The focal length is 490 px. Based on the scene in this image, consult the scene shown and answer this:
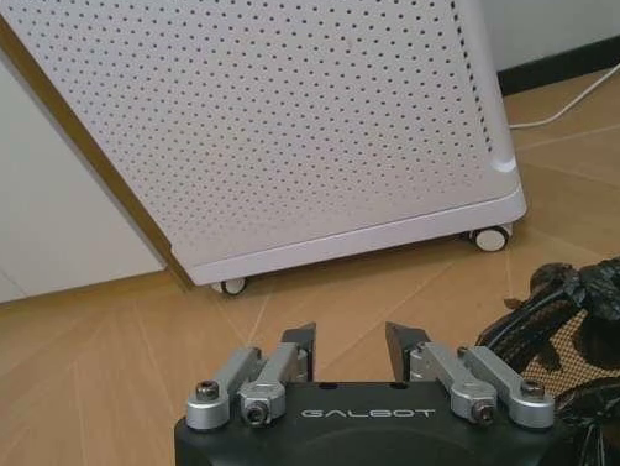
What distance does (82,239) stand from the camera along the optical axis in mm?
927

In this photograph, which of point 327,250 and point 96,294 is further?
point 96,294

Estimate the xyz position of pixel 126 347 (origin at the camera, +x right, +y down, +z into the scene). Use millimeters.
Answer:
(-338, 213, 911)

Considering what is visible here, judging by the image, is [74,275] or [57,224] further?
[74,275]

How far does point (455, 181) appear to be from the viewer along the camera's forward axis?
2.082ft

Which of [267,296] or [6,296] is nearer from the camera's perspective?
[267,296]

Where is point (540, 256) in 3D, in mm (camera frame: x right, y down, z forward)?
(320, 33, 662)

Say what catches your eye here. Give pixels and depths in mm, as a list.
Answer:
- white perforated appliance (263,84): 605 mm

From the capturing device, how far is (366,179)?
66.3 centimetres

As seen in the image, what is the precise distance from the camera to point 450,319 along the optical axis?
2.116 ft

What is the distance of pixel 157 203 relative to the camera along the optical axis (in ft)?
2.546

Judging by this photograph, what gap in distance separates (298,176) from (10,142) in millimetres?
493

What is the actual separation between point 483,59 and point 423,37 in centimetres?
7.8

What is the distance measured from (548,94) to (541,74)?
0.056 meters

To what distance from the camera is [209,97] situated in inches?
24.85

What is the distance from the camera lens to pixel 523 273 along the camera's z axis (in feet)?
2.137

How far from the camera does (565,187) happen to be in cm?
75.0

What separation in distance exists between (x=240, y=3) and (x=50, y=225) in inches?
23.70
